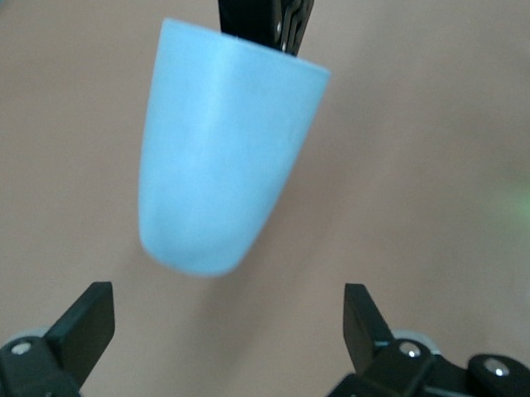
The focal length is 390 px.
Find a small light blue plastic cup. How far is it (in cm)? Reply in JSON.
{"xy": [233, 105], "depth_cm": 18.8}
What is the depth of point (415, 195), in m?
0.628
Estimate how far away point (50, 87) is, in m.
0.623
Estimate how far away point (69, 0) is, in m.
0.658
